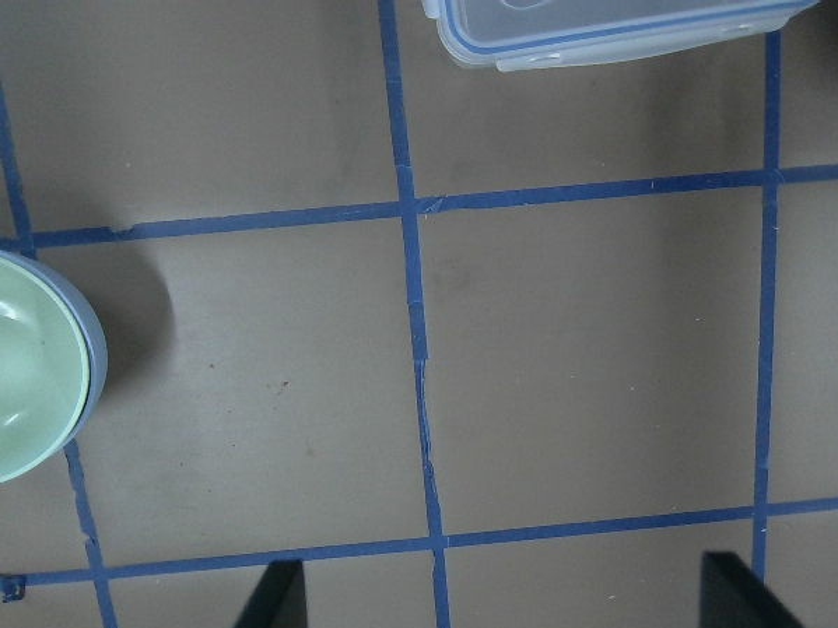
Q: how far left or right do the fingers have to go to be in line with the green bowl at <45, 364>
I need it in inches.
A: Should be 10.9 inches left.
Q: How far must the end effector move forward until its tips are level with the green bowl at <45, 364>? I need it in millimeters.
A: Estimated 266 millimeters.
